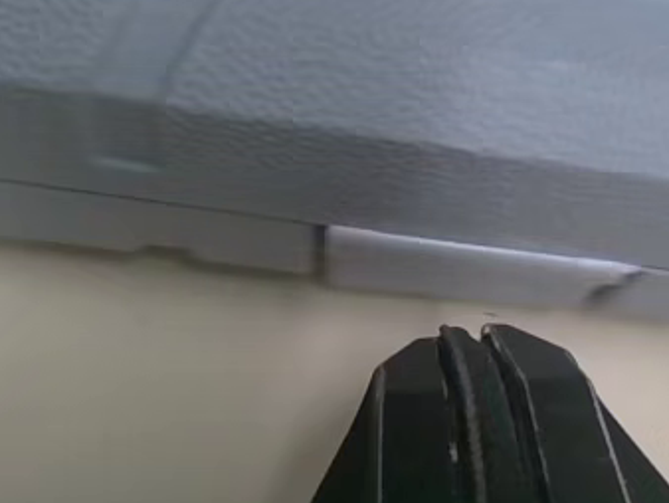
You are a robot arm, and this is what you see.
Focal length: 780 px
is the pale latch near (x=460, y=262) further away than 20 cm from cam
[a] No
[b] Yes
a
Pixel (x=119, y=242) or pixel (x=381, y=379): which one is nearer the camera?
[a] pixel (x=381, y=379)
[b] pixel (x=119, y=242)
a
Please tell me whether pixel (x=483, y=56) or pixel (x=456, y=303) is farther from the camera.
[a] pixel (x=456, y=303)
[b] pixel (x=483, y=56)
a
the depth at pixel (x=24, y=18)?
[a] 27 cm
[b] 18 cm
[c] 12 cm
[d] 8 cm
d
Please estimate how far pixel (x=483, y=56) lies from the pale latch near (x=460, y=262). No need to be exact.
3 cm
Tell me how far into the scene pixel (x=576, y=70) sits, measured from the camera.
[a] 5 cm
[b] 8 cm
b
